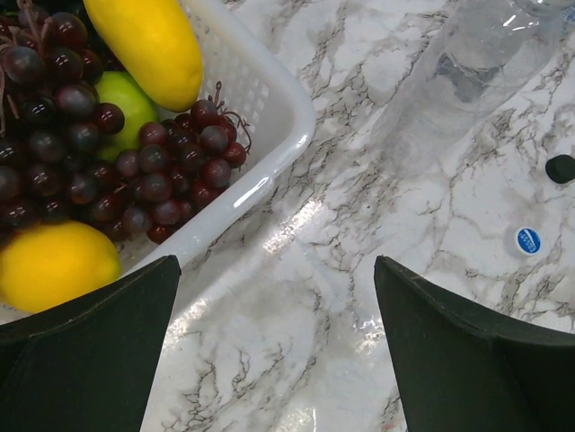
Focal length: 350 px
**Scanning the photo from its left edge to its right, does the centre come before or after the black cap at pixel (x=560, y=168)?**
Before.

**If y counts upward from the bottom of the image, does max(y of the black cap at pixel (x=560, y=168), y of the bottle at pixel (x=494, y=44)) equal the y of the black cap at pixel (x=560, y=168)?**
No.

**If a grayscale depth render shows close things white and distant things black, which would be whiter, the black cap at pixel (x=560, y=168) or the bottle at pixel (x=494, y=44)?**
The bottle.

